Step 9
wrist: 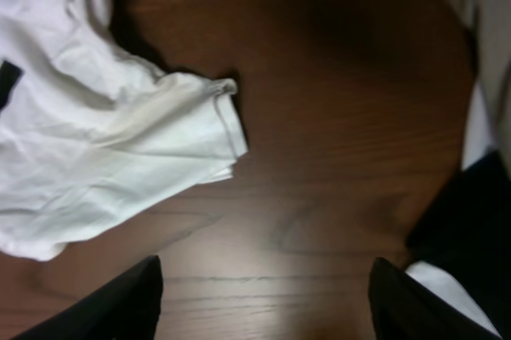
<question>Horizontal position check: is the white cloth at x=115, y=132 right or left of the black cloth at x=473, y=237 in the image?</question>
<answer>left</answer>
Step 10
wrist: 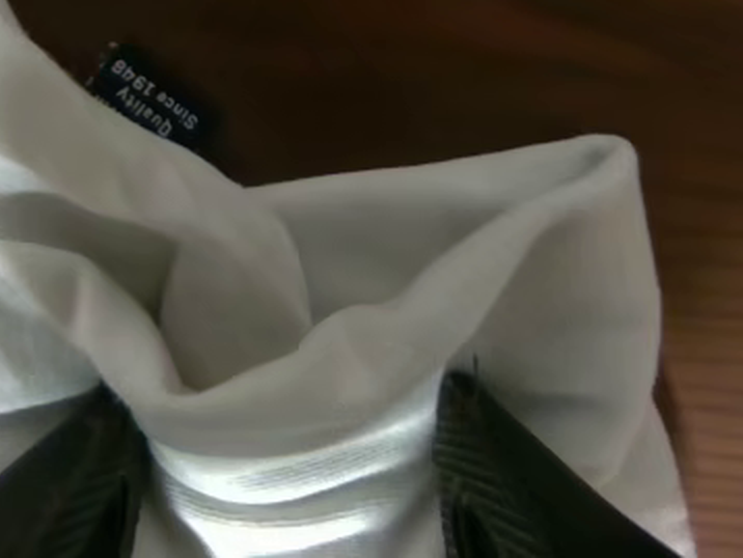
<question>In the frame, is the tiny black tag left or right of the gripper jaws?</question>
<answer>left</answer>
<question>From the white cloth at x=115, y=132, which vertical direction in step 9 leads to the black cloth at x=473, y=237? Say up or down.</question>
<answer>down</answer>
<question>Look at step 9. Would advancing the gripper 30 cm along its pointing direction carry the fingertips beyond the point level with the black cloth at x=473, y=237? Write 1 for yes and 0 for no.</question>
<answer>1</answer>
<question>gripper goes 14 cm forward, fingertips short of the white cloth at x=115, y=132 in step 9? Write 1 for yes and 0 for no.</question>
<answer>1</answer>
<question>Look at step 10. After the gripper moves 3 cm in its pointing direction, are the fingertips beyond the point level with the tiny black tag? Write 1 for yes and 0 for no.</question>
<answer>1</answer>
